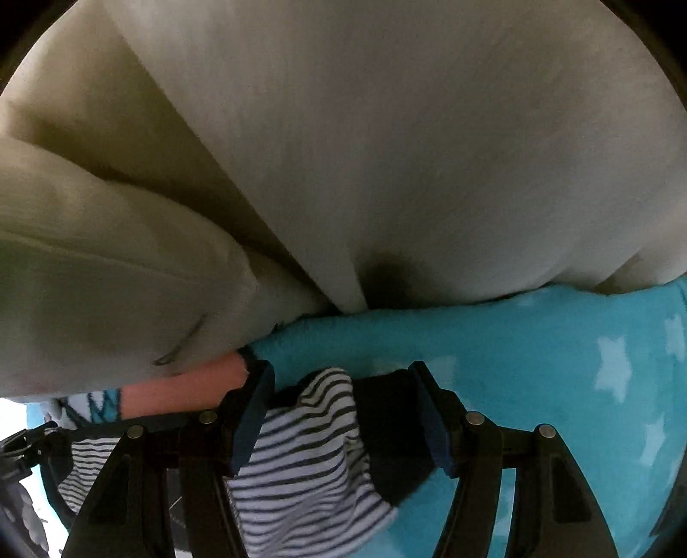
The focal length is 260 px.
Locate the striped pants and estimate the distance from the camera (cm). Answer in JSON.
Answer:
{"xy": [301, 464], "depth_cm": 9.7}

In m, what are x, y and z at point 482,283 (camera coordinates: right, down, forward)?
(0.074, -0.004, 0.123)

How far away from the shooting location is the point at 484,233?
93 millimetres

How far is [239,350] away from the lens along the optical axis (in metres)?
0.15

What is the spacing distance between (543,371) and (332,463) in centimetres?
12.3

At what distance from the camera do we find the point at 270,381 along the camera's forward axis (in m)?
0.11

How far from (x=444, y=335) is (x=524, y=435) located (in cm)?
7.6

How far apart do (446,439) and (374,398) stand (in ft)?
0.15

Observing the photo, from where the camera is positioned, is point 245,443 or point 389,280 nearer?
point 245,443

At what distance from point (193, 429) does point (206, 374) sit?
90 mm

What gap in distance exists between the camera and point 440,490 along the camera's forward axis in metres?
0.10

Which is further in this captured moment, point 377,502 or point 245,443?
point 377,502

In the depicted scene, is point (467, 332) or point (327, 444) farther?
point (467, 332)

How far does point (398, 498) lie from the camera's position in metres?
0.10

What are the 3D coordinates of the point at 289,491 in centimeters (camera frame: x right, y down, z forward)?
(-2.3, 8.8, 9.1)

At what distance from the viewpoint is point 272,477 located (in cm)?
9.5

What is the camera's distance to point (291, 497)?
90mm

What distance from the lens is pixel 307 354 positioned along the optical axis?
0.14m
